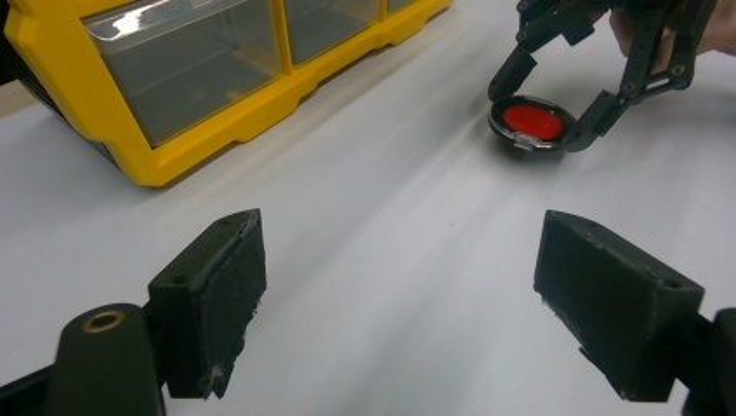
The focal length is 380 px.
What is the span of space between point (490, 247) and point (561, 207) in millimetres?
64

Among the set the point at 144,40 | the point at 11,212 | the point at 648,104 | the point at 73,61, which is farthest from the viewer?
the point at 648,104

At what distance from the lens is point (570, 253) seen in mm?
89

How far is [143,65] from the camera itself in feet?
0.659

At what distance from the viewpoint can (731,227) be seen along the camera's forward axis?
0.246 meters

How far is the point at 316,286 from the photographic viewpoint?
0.211 m

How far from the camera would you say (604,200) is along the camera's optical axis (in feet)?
0.846

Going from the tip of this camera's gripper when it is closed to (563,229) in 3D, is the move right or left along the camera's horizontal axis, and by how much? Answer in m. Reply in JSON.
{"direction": "right", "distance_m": 0.038}

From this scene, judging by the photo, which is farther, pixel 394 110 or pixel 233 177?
pixel 394 110

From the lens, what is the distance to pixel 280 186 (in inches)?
10.09

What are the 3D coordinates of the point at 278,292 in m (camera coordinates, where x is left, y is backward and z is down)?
(0.049, -0.208, 0.046)

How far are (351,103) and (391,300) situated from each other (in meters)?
0.180

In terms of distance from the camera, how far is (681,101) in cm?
33.3

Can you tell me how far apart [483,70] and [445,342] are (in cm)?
26.7

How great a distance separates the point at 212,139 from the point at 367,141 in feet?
0.360

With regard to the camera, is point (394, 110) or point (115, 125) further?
point (394, 110)

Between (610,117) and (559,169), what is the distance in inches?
2.07

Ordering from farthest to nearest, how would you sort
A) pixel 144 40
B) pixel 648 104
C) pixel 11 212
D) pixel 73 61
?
pixel 648 104 > pixel 11 212 > pixel 144 40 > pixel 73 61

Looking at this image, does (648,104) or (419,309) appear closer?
(419,309)

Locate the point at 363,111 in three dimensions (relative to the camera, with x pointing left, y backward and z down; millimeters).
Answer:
(4, -311, -80)

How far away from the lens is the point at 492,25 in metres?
0.412

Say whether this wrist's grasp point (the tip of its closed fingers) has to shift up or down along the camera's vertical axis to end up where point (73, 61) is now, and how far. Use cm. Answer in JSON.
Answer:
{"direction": "up", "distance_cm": 7.5}

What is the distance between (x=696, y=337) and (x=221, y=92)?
0.266 m

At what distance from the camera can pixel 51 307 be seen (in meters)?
0.197

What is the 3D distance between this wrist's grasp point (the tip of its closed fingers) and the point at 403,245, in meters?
0.118

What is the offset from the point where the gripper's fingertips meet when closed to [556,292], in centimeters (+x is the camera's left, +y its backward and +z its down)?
(-3.8, 2.0, 1.4)

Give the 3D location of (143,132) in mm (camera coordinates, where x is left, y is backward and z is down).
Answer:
(134, -223, -45)
